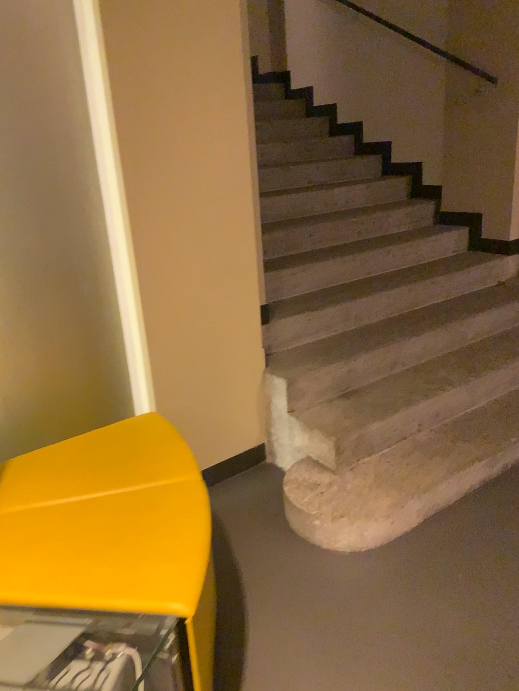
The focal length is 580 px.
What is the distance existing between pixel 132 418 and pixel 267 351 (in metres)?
0.80

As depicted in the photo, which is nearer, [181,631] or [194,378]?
[181,631]

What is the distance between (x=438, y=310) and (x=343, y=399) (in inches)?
41.6

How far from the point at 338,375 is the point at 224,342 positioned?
562mm

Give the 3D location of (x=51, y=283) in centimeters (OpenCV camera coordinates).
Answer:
(-74, -20, 207)

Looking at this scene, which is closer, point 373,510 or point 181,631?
point 181,631

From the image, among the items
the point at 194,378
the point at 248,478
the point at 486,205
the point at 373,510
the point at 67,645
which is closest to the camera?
the point at 67,645

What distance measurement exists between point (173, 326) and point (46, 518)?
36.6 inches

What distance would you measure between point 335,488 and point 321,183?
2434 mm

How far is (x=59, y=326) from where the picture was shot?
212cm

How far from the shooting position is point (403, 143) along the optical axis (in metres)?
4.27

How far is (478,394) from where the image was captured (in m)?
2.71

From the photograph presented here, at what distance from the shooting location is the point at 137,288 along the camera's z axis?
213cm

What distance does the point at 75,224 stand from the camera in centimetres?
207

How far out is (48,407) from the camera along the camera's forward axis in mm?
2162

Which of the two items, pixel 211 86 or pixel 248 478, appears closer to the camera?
pixel 211 86

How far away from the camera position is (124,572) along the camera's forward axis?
131cm

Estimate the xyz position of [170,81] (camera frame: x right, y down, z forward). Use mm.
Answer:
(-308, -901, 2014)

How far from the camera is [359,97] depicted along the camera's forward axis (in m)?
4.52

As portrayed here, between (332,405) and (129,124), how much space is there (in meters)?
1.39

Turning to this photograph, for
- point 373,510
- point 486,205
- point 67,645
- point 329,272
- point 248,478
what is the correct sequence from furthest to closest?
point 486,205, point 329,272, point 248,478, point 373,510, point 67,645

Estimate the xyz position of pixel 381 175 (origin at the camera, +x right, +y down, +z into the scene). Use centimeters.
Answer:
(91, -121, 426)

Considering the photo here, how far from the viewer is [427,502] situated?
2176mm
